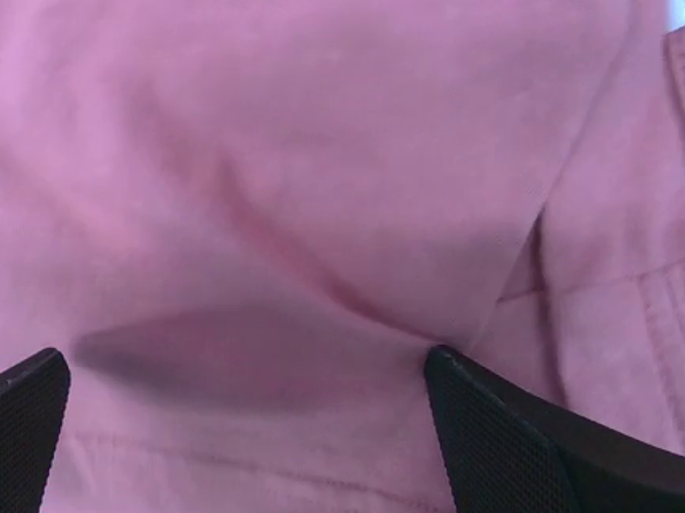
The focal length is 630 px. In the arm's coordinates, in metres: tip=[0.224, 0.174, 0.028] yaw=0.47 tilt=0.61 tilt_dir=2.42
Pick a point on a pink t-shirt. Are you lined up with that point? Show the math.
Pink t-shirt: pixel (231, 150)
Going straight down, the gripper lands at: (251, 353)
Gap right in the picture ≈ -0.005 m
Gap up in the picture ≈ 0.048 m
Picture right, in the arm's axes = (cos(yaw), sin(yaw)) = (cos(0.47), sin(0.47)) = (0.892, 0.453)
Picture up, in the arm's axes = (-sin(yaw), cos(yaw)) = (-0.453, 0.892)
Move = gap right × picture right + gap up × picture up = -0.005 × (0.892, 0.453) + 0.048 × (-0.453, 0.892) = (-0.026, 0.041) m
New position = tip + move = (0.224, 0.174) + (-0.026, 0.041) = (0.198, 0.215) m
Length of the move = √((-0.026)² + 0.041²) = 0.049 m
Lined up (within 0.02 m)? 0.049 ≥ 0.02, so no
